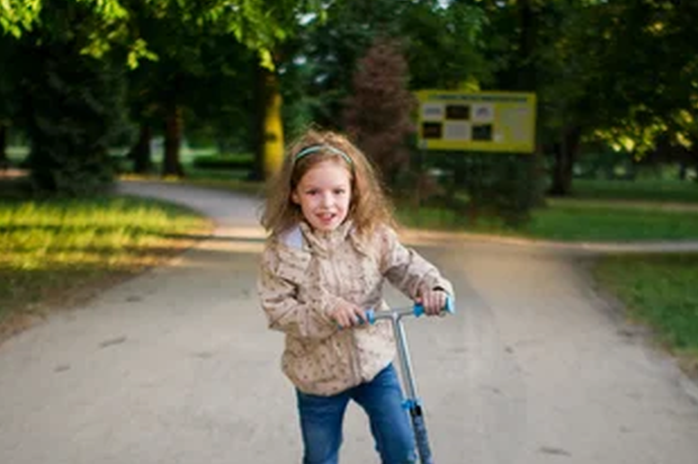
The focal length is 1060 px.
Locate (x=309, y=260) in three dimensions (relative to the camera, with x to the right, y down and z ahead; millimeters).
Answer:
(-144, 105, 3925)

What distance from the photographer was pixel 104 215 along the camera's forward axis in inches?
835

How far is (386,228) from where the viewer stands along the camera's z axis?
13.4 ft

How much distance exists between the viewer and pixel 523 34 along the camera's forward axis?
851 inches

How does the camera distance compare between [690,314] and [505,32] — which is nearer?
[690,314]

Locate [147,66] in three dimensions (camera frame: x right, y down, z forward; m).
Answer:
(-5.94, -4.87, 32.24)

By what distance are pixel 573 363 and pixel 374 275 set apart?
469 cm

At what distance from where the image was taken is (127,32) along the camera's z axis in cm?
1464

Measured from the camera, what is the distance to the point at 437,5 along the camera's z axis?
14.5 m

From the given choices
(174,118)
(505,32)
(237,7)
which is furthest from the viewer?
(174,118)

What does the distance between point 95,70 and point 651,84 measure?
46.0ft

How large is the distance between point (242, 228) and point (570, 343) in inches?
468

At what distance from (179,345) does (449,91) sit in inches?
566

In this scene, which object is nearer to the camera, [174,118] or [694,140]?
[694,140]

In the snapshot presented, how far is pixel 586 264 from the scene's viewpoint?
16.0 metres

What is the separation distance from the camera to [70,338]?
8.87 meters

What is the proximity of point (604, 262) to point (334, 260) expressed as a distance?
1317 cm

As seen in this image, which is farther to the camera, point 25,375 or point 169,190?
point 169,190

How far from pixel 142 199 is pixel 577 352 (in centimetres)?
2038

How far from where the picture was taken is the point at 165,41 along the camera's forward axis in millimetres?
14230

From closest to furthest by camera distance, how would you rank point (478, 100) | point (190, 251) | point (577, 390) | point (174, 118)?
1. point (577, 390)
2. point (190, 251)
3. point (478, 100)
4. point (174, 118)

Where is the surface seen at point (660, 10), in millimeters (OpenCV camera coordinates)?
(4822, -3424, 16337)

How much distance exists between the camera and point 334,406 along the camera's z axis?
4.03 m
